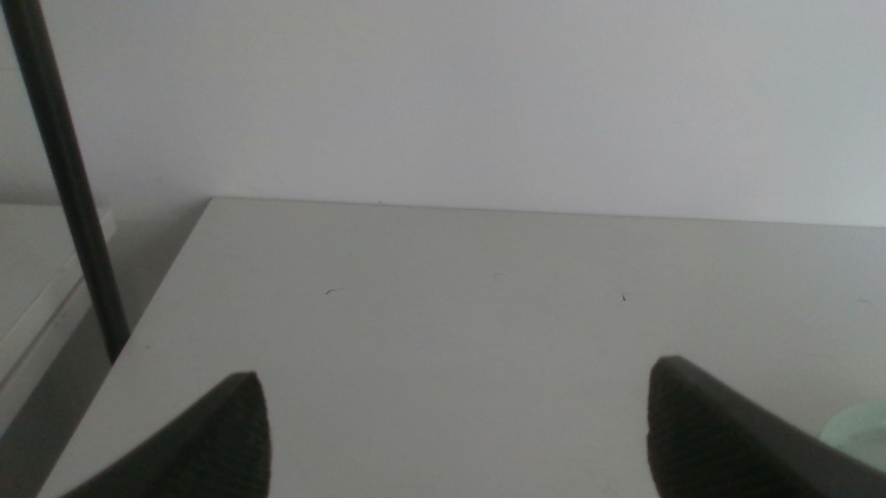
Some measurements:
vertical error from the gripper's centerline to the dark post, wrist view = Up: 2.6 inches.
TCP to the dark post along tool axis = 11.1 inches.
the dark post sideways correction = Left: 9.5 inches.
